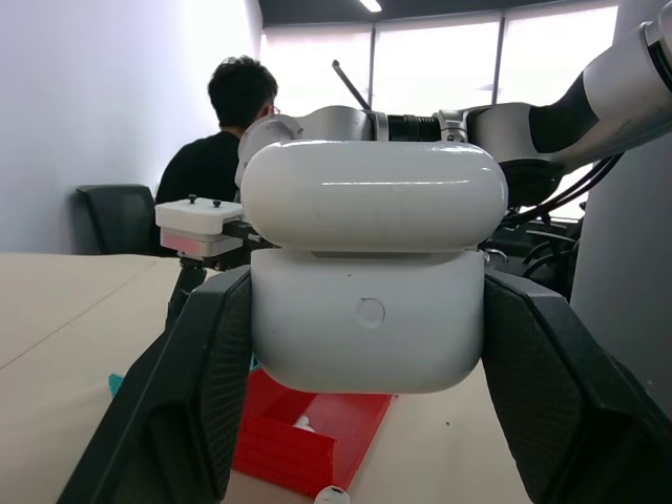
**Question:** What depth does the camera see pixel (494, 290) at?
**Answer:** roughly 8.7 centimetres

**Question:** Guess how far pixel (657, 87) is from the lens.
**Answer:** roughly 25.5 centimetres

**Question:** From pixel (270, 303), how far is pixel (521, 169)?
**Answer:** roughly 28.0 centimetres

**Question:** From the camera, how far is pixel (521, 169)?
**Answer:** roughly 30.9 centimetres

